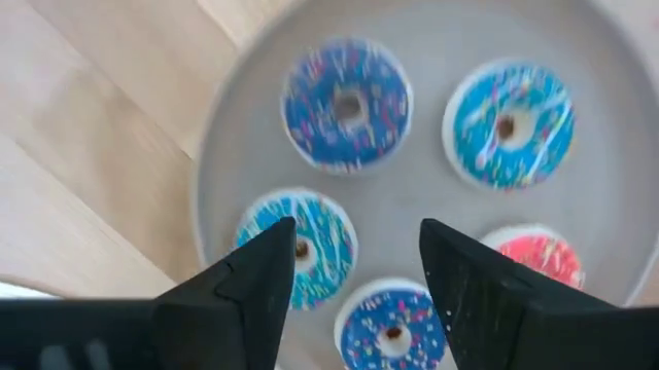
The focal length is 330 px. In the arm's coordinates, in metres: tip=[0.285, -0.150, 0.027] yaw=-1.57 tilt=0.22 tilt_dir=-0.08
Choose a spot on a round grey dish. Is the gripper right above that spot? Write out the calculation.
Round grey dish: at (243, 113)
Where the gripper would land: (351, 217)
Error right in the picture ≈ -0.045 m
Error up in the picture ≈ 0.043 m
Picture right, in the arm's axes = (cos(yaw), sin(yaw)) = (cos(-1.57), sin(-1.57)) = (0.001, -1.000)
Picture up, in the arm's axes = (-sin(yaw), cos(yaw)) = (1.000, 0.001)
Move = error right × picture right + error up × picture up = -0.045 × (0.001, -1.000) + 0.043 × (1.000, 0.001) = (0.043, 0.045) m
New position = tip + move = (0.285, -0.150) + (0.043, 0.045) = (0.328, -0.105) m
Distance to move = √(0.043² + 0.045²) = 0.062 m
Lined up (within 0.02 m)? 0.062 ≥ 0.02, so no
